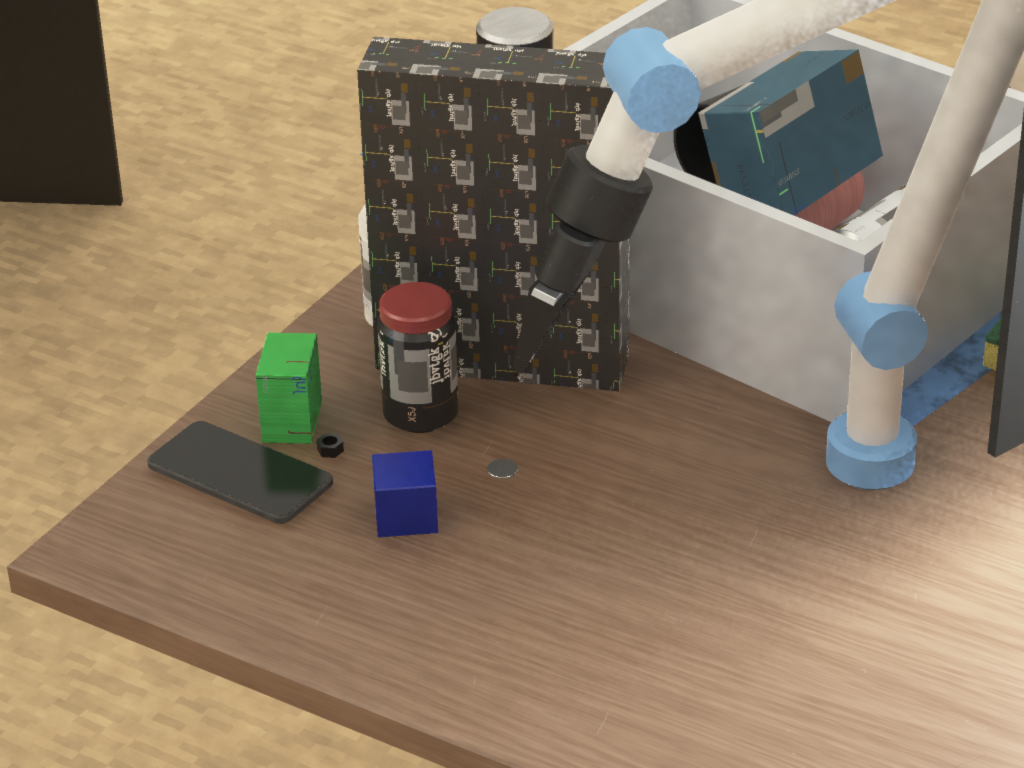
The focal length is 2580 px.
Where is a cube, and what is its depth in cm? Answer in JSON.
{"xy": [405, 493], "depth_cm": 197.9}
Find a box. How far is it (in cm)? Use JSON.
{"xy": [484, 198], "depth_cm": 207.1}
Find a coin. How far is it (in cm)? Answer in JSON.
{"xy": [502, 468], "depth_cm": 206.9}
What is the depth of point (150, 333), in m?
3.811
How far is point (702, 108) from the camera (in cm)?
225.4
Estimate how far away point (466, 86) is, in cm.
201.5
